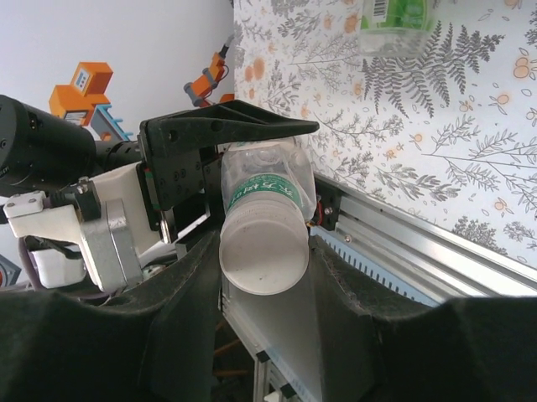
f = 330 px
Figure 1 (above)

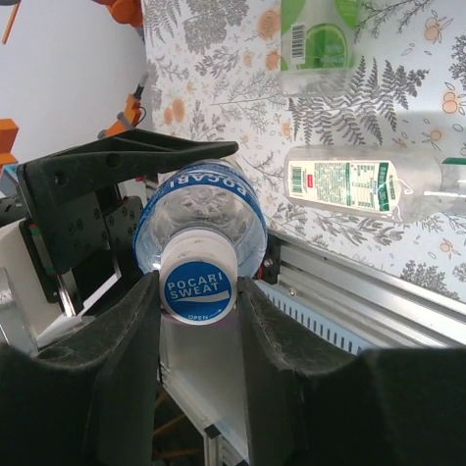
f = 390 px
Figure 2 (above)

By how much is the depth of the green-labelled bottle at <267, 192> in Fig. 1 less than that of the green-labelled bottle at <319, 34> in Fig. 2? 16.6 cm
